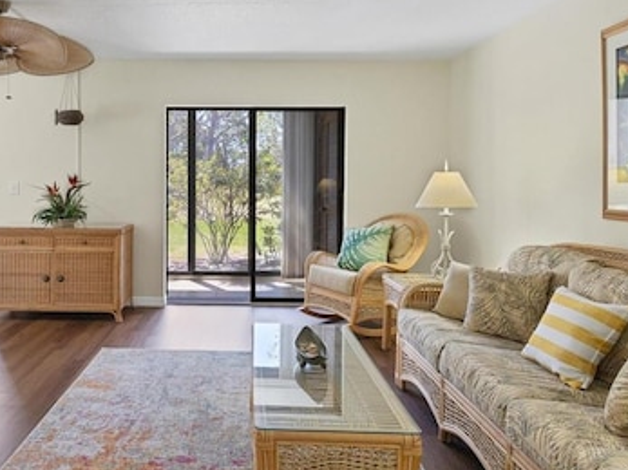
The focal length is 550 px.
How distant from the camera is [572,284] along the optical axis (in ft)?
9.98

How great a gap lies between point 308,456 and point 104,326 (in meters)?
3.41

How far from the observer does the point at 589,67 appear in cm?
356

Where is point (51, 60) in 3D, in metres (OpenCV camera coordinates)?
(-1.65, -1.10, 3.22)

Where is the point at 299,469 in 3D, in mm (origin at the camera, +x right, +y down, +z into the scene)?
(-58, 737, 1806)

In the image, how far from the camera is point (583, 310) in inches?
103

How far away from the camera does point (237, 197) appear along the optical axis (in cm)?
579

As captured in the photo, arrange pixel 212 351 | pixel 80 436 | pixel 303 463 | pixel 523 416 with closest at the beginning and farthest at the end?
pixel 303 463, pixel 523 416, pixel 80 436, pixel 212 351

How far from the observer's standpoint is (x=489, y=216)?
4.97m

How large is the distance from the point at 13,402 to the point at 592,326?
9.62 ft

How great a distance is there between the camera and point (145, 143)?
212 inches

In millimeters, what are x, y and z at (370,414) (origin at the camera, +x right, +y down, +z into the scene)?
(176, 609, 1974)

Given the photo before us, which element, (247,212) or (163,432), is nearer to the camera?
(163,432)

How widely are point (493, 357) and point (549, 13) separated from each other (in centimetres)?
255

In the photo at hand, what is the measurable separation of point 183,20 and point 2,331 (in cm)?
296

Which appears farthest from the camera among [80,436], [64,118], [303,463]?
[64,118]

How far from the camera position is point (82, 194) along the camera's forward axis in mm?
5351

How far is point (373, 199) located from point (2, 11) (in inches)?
147

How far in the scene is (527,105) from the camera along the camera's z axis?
4290 millimetres

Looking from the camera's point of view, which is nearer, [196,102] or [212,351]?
[212,351]

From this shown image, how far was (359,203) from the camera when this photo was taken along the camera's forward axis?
18.8 ft

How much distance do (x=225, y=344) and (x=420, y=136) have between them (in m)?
2.93

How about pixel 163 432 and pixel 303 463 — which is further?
pixel 163 432
